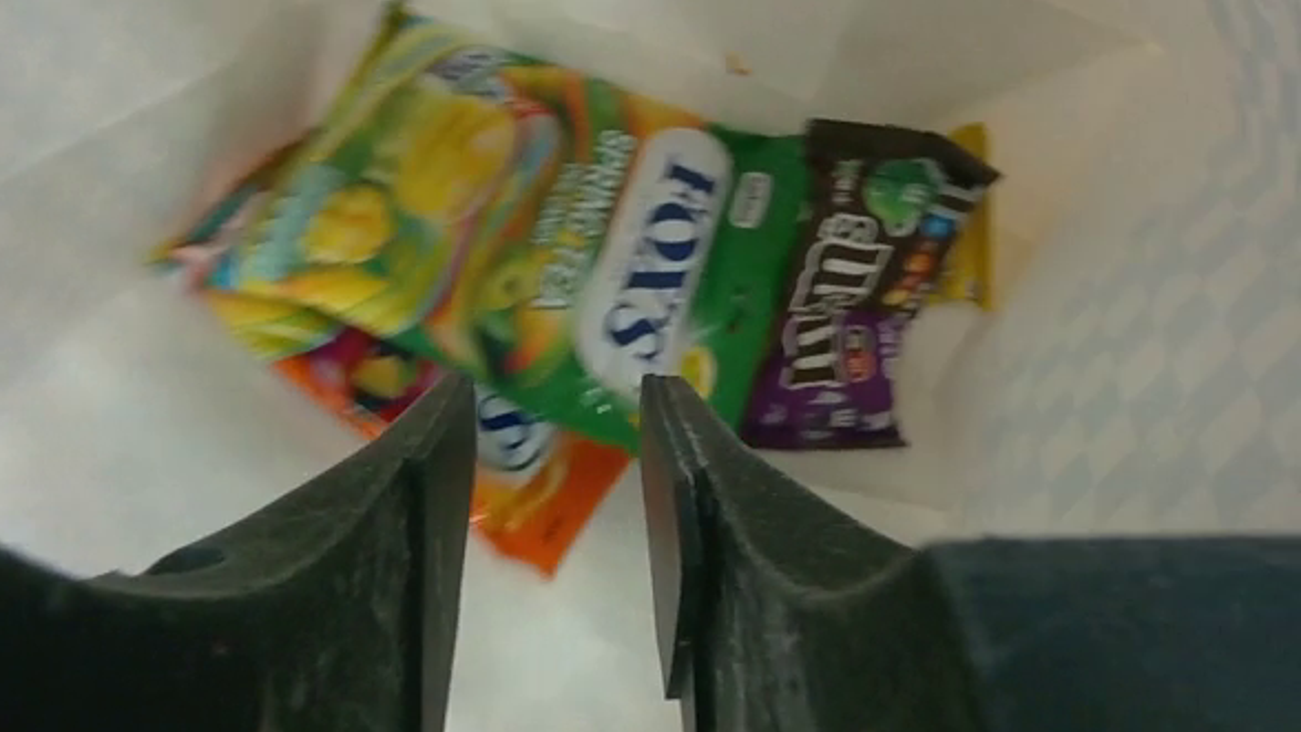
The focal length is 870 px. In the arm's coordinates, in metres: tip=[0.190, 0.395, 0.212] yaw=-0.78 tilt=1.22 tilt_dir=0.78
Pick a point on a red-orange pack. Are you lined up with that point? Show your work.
Red-orange pack: pixel (525, 500)
Going straight down, the gripper lands at: (564, 485)
Gap right in the picture ~ -0.012 m
Gap up in the picture ~ -0.005 m
Picture right, in the arm's axes = (cos(yaw), sin(yaw)) = (cos(-0.78), sin(-0.78)) = (0.711, -0.703)
Picture up, in the arm's axes = (-sin(yaw), cos(yaw)) = (0.703, 0.711)
Move = gap right * picture right + gap up * picture up = -0.012 * (0.711, -0.703) + (-0.005) * (0.703, 0.711) = (-0.012, 0.005) m
Target = tip + move = (0.190, 0.395) + (-0.012, 0.005) = (0.178, 0.400) m
Distance to move = sqrt((-0.012)**2 + 0.005**2) = 0.013 m
Lined up (within 0.02 m)? 0.013 < 0.02, so yes
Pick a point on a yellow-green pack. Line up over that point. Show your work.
Yellow-green pack: pixel (518, 237)
Going straight down, the gripper lands at: (564, 485)
Gap right in the picture ~ -0.014 m
Gap up in the picture ~ 0.074 m
Picture right, in the arm's axes = (cos(yaw), sin(yaw)) = (cos(-0.78), sin(-0.78)) = (0.711, -0.703)
Picture up, in the arm's axes = (-sin(yaw), cos(yaw)) = (0.703, 0.711)
Move = gap right * picture right + gap up * picture up = -0.014 * (0.711, -0.703) + 0.074 * (0.703, 0.711) = (0.042, 0.062) m
Target = tip + move = (0.190, 0.395) + (0.042, 0.062) = (0.232, 0.457) m
Distance to move = sqrt(0.042**2 + 0.062**2) = 0.075 m
Lined up before the move (within 0.02 m)? 0.075 >= 0.02, so no
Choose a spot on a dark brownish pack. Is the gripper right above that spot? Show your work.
Dark brownish pack: pixel (861, 317)
Going straight down, the gripper lands at: (564, 485)
Gap right in the picture ~ 0.104 m
Gap up in the picture ~ 0.057 m
Picture right, in the arm's axes = (cos(yaw), sin(yaw)) = (cos(-0.78), sin(-0.78)) = (0.711, -0.703)
Picture up, in the arm's axes = (-sin(yaw), cos(yaw)) = (0.703, 0.711)
Move = gap right * picture right + gap up * picture up = 0.104 * (0.711, -0.703) + 0.057 * (0.703, 0.711) = (0.114, -0.033) m
Target = tip + move = (0.190, 0.395) + (0.114, -0.033) = (0.304, 0.362) m
Distance to move = sqrt(0.114**2 + (-0.033)**2) = 0.119 m
Lined up (within 0.02 m)? 0.119 >= 0.02, so no
